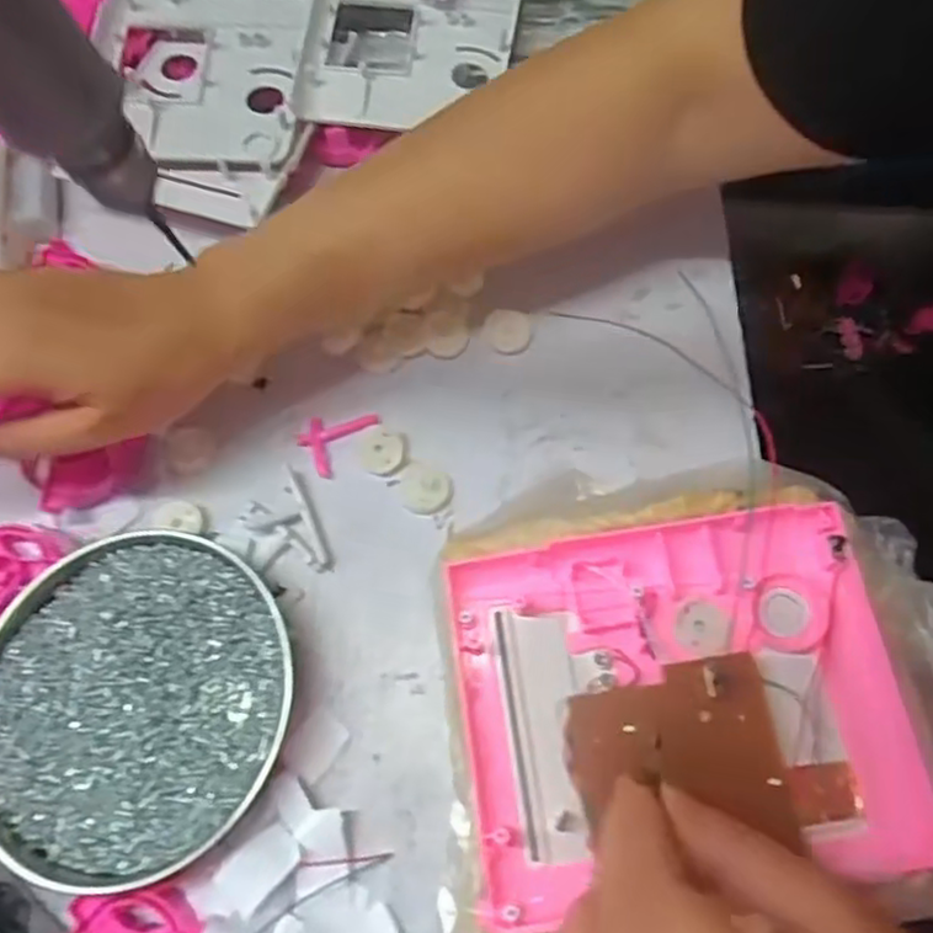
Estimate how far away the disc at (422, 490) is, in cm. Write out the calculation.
Edge pixels: (398, 489), (453, 489)
True span ~ 2.6 cm
Span in the image = 453 - 398 = 55 px
Focal length ~ 800 px
Depth = focal length * true span / span in the image = 800 * 2.6 / 55 = 37.8 cm
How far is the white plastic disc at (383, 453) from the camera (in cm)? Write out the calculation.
Edge pixels: (383, 429), (383, 477)
True span ~ 2.3 cm
Span in the image = 477 - 429 = 48 px
Depth = focal length * true span / span in the image = 800 * 2.3 / 48 = 38.3 cm
